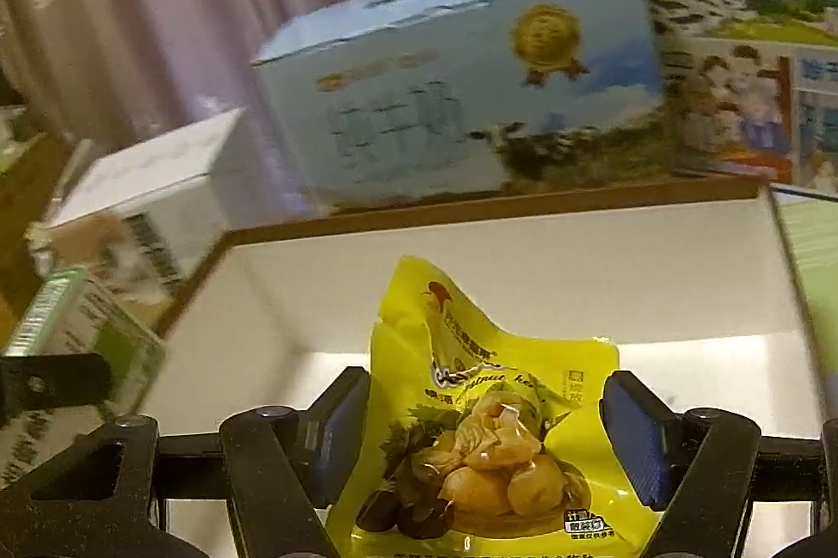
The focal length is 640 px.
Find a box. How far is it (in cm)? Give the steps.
Pixel: (512, 75)
Edges: (273, 120), (655, 52)
Size in the image = sqrt((655 - 273)^2 + (120 - 52)^2) = 388 px
Physical size: about 27.3 cm
Depth = focal length * physical size / size in the image = 640 * 27.3 / 388 = 45.0 cm
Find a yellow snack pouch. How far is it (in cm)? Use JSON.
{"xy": [488, 455], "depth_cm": 12.4}
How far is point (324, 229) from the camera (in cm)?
38.9
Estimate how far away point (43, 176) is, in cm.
107.6
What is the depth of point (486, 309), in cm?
39.8
